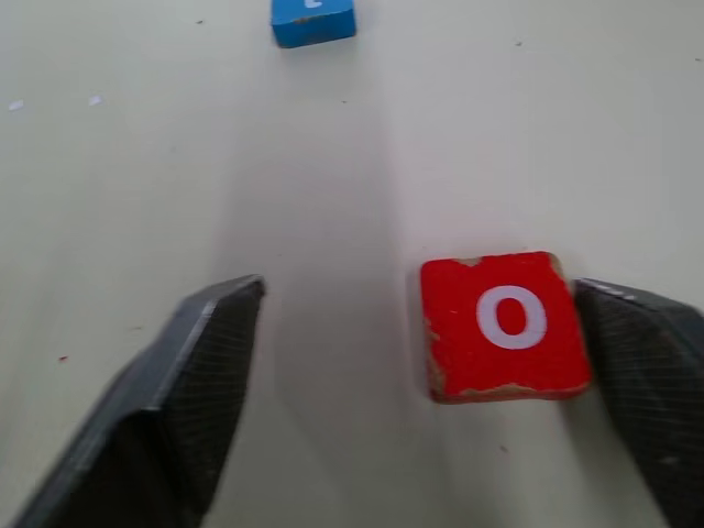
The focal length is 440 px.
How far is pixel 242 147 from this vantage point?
0.460ft

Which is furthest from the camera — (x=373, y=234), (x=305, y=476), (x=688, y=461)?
(x=373, y=234)

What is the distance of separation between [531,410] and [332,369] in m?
0.046

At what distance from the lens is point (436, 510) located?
3.39 inches

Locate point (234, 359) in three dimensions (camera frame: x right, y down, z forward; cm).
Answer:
(-2.2, 1.8, 8.4)

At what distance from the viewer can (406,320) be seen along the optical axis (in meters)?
0.108

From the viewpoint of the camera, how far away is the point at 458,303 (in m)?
0.095

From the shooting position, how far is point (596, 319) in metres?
0.089

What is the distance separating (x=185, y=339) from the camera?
6.8 cm

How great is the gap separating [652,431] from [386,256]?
0.067 meters

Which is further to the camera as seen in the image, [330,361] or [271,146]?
[271,146]

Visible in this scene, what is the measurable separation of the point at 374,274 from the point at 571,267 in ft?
0.168

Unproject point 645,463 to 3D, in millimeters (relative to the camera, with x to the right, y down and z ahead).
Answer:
(50, 34, 72)

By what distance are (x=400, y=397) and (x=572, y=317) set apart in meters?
0.041

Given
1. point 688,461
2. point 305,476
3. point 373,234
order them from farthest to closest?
point 373,234, point 305,476, point 688,461

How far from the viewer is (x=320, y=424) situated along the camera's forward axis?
0.311 feet

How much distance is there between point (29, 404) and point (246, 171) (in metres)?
0.084

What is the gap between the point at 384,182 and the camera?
5.04 inches

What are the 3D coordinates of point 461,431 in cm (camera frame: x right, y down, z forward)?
(2.5, 3.7, 9.5)

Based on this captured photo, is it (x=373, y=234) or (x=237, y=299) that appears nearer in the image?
(x=237, y=299)

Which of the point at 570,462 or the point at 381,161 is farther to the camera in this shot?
the point at 381,161

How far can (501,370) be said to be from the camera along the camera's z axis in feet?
0.291
